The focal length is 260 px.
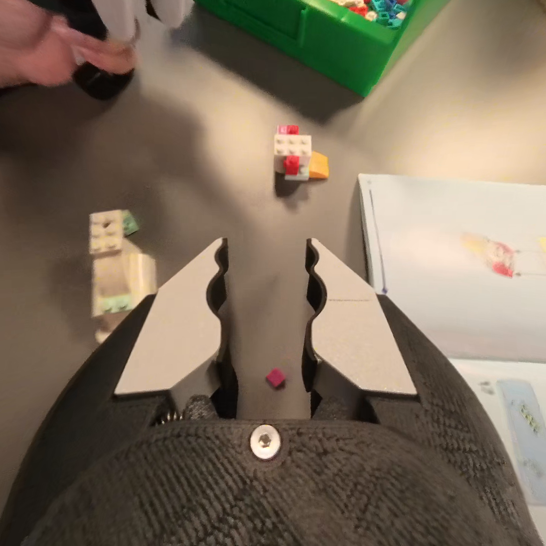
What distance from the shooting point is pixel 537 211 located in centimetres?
18.0

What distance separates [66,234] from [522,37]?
1.363 feet

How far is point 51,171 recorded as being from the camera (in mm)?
177

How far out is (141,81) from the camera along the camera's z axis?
201 mm

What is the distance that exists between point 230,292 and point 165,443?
0.113 metres

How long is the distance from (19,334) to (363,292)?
0.630ft

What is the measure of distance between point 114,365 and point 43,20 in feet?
0.666

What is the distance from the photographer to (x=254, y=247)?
0.557ft

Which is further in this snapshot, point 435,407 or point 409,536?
point 435,407

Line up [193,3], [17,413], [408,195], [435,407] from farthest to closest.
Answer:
1. [193,3]
2. [408,195]
3. [17,413]
4. [435,407]

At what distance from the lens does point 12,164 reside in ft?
0.579

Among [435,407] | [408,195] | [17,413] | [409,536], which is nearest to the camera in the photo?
[409,536]

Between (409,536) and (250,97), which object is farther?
(250,97)

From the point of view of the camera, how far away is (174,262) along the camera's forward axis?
0.540 ft

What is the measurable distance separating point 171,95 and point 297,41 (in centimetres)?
10.4

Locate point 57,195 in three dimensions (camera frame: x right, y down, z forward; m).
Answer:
(-0.149, -0.054, 0.172)

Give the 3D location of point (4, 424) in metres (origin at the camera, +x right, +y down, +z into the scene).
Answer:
(-0.144, 0.080, 0.138)

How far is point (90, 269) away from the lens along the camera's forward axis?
16.1 cm

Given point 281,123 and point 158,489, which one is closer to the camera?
point 158,489

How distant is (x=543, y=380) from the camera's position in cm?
15.2

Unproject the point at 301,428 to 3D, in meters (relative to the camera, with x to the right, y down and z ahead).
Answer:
(0.006, 0.031, 0.053)

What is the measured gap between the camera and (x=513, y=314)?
15.4cm

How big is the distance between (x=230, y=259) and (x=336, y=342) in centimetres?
10.6
